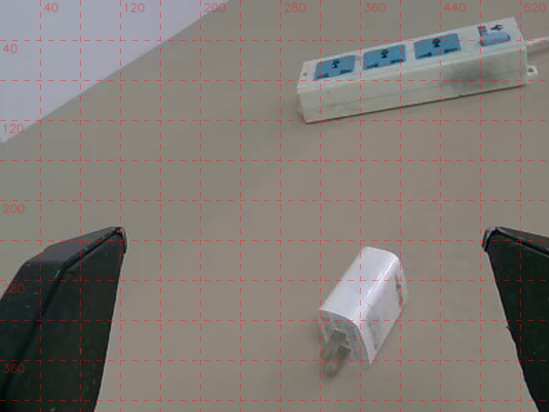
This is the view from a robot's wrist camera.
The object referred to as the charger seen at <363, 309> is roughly 6.5 cm long.
